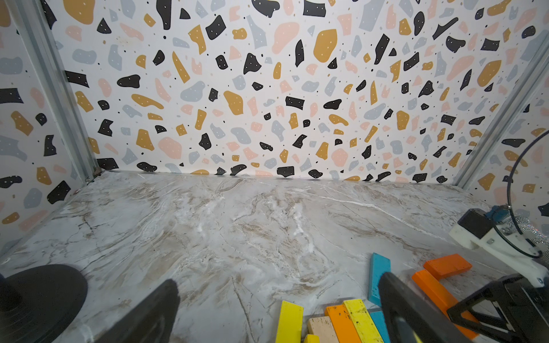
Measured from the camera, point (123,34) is 39.5 cm away.
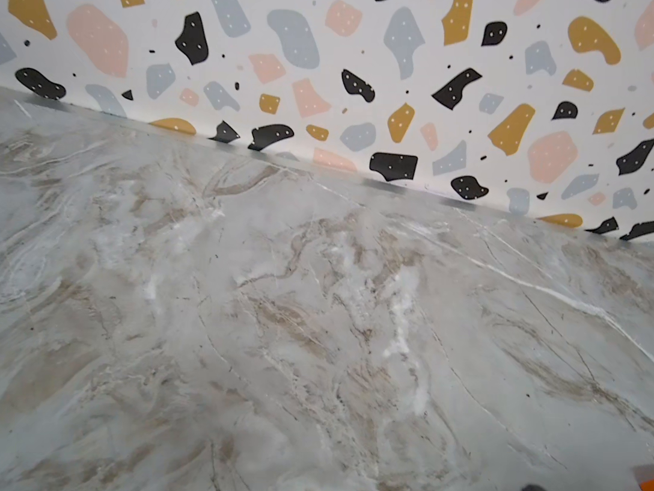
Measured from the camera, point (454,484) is 26.8 cm away.
